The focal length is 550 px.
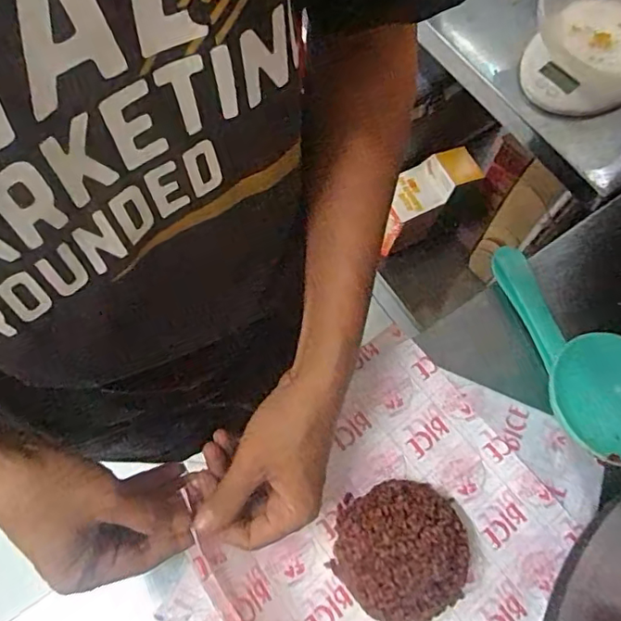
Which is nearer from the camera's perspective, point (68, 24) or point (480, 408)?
point (68, 24)

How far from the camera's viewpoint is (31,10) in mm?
177

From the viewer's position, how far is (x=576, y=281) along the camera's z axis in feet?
1.890

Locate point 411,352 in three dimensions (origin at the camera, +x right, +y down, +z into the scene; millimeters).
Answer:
(87, 35, 471)

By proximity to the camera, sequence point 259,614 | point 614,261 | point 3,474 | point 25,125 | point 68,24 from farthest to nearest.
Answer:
1. point 614,261
2. point 259,614
3. point 3,474
4. point 25,125
5. point 68,24

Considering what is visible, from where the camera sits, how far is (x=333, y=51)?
33.3 centimetres

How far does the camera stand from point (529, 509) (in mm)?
429

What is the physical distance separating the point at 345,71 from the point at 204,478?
29.3cm

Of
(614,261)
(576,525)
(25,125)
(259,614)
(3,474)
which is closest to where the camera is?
(25,125)

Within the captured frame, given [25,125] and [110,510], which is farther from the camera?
[110,510]

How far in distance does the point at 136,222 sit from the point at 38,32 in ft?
0.345

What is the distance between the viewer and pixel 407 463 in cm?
44.0

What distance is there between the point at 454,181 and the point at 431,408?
0.844 metres

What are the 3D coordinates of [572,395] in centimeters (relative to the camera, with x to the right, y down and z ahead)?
(21.1, 6.8, 44.4)

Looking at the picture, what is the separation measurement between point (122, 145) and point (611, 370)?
383 millimetres

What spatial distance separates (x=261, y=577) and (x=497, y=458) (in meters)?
0.201

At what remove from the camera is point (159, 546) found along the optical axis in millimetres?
365

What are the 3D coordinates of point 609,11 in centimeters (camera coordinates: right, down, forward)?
(31.2, -31.2, 54.9)

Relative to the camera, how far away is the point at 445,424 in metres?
0.452

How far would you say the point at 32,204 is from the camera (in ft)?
0.766

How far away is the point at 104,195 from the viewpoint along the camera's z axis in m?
0.255

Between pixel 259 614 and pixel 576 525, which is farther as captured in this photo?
pixel 576 525

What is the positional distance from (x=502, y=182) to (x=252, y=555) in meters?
0.990
